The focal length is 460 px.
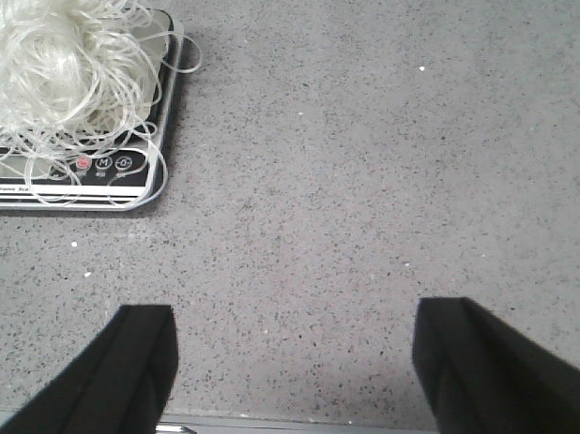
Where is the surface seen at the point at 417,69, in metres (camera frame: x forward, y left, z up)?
(0.420, -0.115, 0.134)

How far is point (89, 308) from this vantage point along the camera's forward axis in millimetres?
308

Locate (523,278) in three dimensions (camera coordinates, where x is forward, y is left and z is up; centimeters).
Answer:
(31.9, -15.8, -4.2)

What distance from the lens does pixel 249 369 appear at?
0.289 m

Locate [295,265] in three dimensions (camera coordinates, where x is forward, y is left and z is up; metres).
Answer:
(0.324, -0.004, -0.034)

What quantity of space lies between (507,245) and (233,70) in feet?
0.892

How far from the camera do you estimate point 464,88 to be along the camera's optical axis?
40.9 cm

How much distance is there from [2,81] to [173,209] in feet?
0.464

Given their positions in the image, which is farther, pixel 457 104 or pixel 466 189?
pixel 457 104

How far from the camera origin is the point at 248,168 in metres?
0.366

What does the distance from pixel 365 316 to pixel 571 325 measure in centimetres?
13.1

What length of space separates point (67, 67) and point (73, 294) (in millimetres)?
151

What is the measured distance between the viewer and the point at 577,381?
2.92 inches

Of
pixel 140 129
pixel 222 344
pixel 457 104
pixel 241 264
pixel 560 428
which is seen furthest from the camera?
pixel 457 104

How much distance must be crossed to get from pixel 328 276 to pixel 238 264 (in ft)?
0.206

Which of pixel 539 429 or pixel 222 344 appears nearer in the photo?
pixel 539 429

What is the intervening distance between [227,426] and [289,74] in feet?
0.962

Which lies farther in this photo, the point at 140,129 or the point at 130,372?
the point at 140,129

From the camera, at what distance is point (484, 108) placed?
1.300 feet

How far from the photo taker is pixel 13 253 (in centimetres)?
32.9

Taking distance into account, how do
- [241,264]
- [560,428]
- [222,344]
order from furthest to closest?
[241,264] > [222,344] > [560,428]

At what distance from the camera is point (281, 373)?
288 mm

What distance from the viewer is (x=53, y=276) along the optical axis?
12.60 inches
